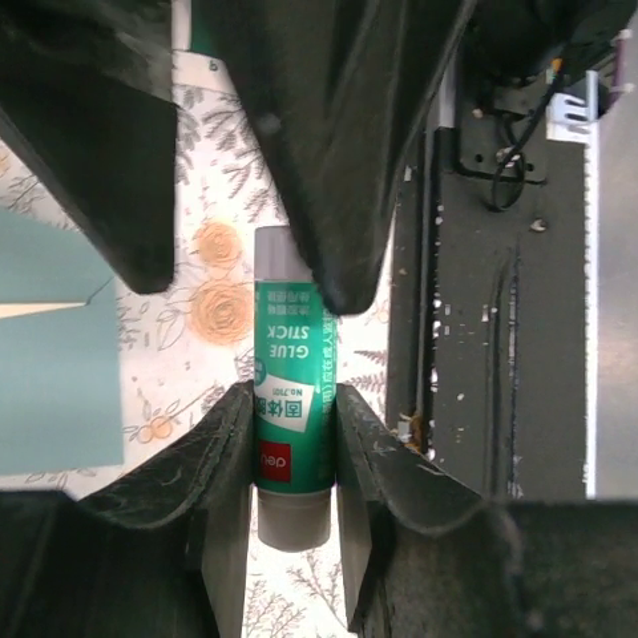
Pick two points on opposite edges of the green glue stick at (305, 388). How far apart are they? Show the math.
Physical span ≈ 1.8 cm
Edge pixels: (254, 388), (334, 388)
Span in the image = 334 - 254 = 80 px
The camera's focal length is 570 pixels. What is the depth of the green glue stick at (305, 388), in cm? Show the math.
Distance = focal length · physical span / span in the image = 570 · 1.8 / 80 = 12.8 cm
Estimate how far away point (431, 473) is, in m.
0.088
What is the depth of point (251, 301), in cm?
35.5
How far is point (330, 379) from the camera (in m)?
0.130
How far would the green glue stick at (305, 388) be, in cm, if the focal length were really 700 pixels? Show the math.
Distance = focal length · physical span / span in the image = 700 · 1.8 / 80 = 15.8 cm
